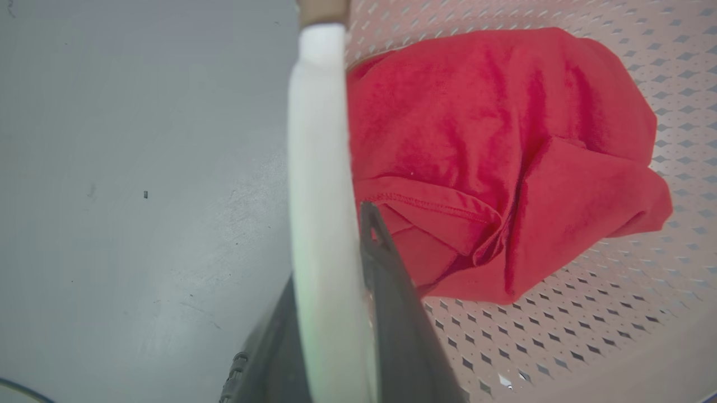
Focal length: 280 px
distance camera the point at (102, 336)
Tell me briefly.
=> Approximately 33.2 centimeters.
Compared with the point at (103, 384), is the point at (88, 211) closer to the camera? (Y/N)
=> N.
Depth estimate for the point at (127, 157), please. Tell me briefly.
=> 37.2 centimeters.
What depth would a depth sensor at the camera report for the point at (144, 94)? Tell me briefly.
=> About 38.9 centimeters from the camera.
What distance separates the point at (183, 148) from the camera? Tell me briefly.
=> Approximately 39.0 centimeters.
